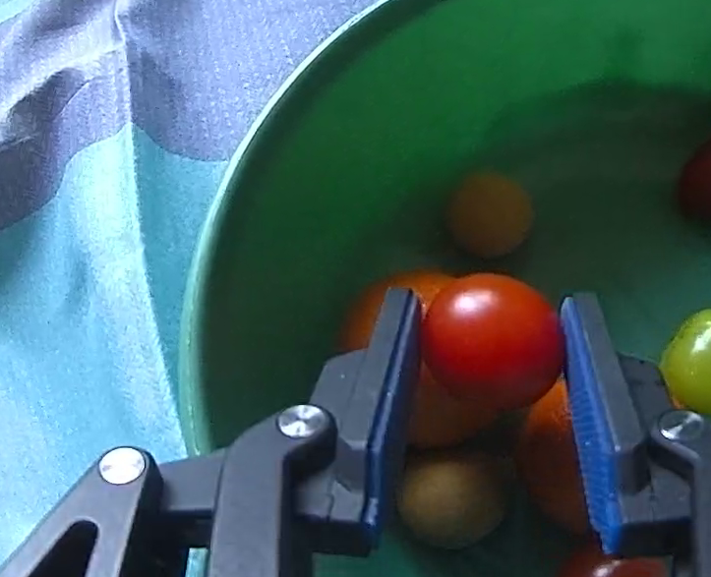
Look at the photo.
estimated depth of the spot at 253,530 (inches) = 3
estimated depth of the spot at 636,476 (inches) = 3
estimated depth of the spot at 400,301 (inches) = 5
